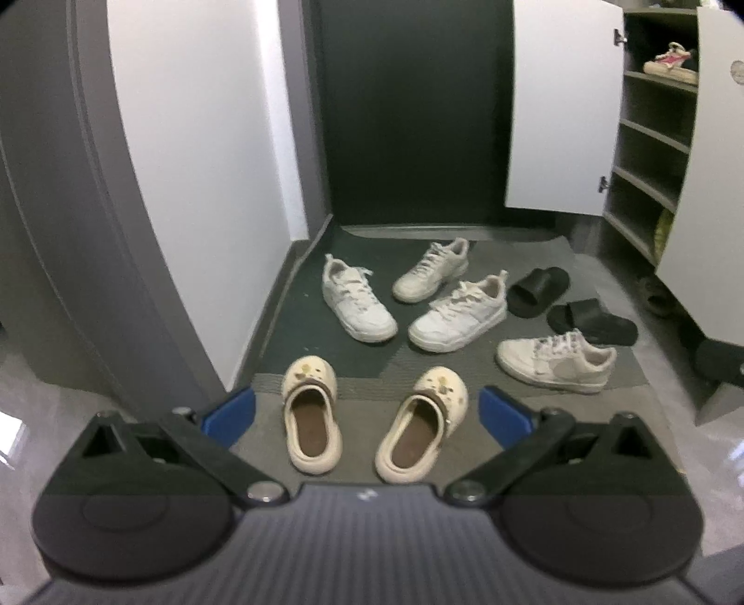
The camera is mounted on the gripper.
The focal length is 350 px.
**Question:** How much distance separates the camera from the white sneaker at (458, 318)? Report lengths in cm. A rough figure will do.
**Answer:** The depth is 79 cm.

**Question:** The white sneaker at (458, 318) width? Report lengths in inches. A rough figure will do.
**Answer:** That'd be about 5 in.

